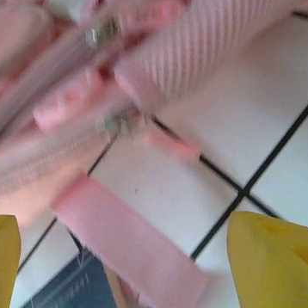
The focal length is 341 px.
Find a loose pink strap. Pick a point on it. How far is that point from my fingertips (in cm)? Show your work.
Where the fingertips would meet: pixel (121, 230), depth ≈ 9.3 cm
Loose pink strap: pixel (127, 239), depth ≈ 15.2 cm
Forward = object depth - fingertip depth = 15.2 - 9.3 = 5.9 cm
Right of the fingertips ≈ 0.4 cm
Down from the fingertips ≈ 2.6 cm
Distance = √(forward² + right² + down²) = √(5.9² + 0.4² + 2.6²) = 6.5 cm
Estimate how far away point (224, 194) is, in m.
0.181
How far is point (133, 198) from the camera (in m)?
0.219
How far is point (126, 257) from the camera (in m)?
0.149
